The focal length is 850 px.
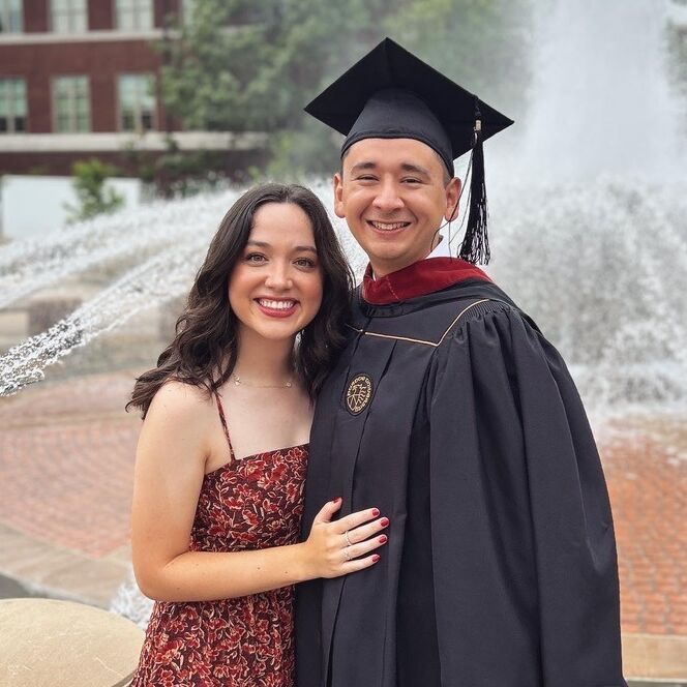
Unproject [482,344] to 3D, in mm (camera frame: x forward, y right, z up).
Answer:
(1684, 276, -1)

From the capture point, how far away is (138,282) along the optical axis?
6.23m

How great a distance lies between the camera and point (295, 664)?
6.43ft

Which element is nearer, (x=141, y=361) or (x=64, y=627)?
(x=64, y=627)

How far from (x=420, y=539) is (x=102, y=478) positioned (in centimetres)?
451

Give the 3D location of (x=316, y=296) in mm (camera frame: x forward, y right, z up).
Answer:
(1955, -63, 108)

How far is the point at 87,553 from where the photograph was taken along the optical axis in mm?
4617

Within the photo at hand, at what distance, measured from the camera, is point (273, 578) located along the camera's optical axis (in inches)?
71.6

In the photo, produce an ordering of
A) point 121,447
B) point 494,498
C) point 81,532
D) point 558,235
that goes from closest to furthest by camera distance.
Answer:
point 494,498 < point 81,532 < point 121,447 < point 558,235

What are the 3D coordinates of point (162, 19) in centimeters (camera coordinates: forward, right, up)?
(2628, -559, 1004)

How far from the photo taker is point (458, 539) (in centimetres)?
161

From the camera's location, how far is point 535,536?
1605 millimetres

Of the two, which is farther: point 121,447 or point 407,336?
point 121,447

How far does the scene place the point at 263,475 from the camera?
1.87 meters

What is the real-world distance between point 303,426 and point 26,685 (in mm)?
870

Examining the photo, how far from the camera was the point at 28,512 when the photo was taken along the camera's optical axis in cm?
524

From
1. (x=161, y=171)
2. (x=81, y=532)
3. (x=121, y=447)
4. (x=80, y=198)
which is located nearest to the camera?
(x=81, y=532)

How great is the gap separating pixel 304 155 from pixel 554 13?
7.19 m

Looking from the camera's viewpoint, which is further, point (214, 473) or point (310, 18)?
point (310, 18)

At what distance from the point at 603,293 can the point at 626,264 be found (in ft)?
1.23

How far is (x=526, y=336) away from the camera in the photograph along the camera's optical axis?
169 cm

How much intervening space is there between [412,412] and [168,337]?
30.3 ft

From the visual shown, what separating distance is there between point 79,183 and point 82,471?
1500cm
